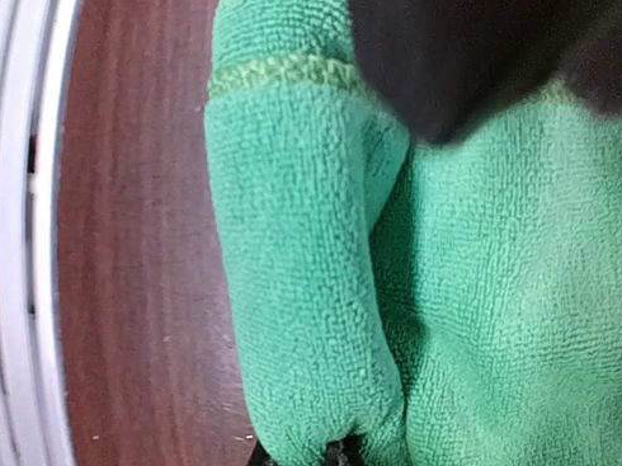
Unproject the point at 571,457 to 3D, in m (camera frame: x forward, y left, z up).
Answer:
(0.084, -0.065, -0.056)

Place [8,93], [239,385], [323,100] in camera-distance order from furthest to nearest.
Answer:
1. [8,93]
2. [239,385]
3. [323,100]

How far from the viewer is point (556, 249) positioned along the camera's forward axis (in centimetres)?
8.3

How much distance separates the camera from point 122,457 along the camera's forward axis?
136 millimetres

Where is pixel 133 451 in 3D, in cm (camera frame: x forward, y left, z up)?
(13.4, 6.4, -8.0)

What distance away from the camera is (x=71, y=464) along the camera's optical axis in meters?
0.146

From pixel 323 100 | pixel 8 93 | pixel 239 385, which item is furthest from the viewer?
pixel 8 93

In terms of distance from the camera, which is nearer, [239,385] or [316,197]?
[316,197]

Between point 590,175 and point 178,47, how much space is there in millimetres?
116

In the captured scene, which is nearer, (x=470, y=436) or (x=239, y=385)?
(x=470, y=436)

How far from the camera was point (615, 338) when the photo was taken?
7.9cm

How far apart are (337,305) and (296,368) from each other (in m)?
0.014

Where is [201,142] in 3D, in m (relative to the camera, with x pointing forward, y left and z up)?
(0.116, 0.031, 0.025)

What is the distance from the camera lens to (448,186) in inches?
3.51

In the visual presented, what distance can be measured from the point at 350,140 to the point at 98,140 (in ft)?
0.307

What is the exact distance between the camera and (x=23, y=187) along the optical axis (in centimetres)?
13.9

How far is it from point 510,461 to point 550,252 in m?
0.051

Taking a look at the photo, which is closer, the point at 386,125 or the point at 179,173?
the point at 386,125

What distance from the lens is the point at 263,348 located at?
7.9 centimetres

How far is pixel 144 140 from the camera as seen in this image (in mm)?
121

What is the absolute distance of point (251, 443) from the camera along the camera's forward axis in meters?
0.119

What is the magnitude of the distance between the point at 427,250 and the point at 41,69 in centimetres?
15.0
